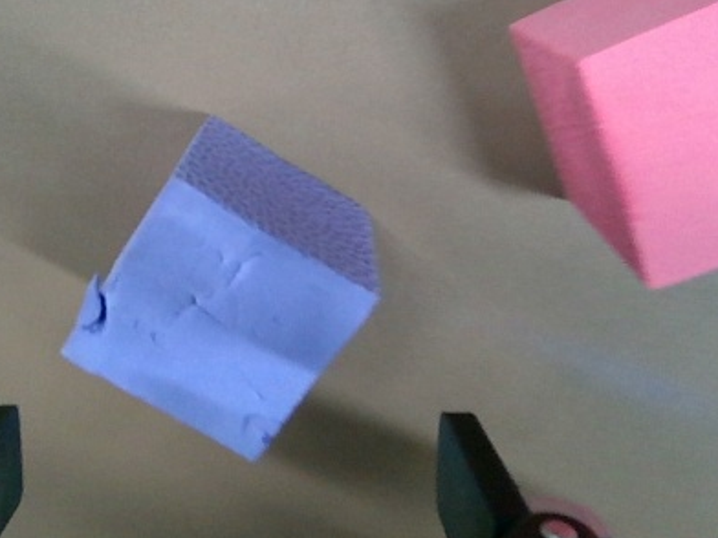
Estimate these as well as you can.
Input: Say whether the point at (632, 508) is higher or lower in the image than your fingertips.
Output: Lower
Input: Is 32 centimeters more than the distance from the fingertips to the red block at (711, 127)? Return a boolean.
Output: True
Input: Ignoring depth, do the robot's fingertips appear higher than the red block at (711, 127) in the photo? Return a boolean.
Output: False
